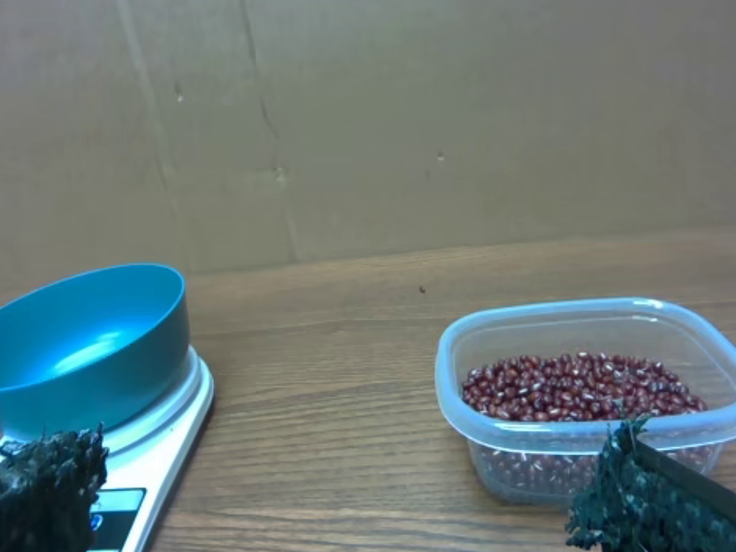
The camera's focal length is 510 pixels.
The range from the camera to point (333, 463) is 13.4 in.
Behind point (471, 443), at a greater camera distance, sits point (441, 30), by 9.6 in.
The camera is separated from point (347, 339) by 18.8 in.
Point (441, 30) and point (684, 212) sit about 13.5 in from each other.
The camera's distance to point (79, 207) comes out to 25.5 in.
Measured from the camera, point (684, 212) is 23.1 in away.
Measured from the camera, point (421, 105) is 22.0 in away.
As the crow flies, point (333, 463) to point (347, 339) is 6.0 in.
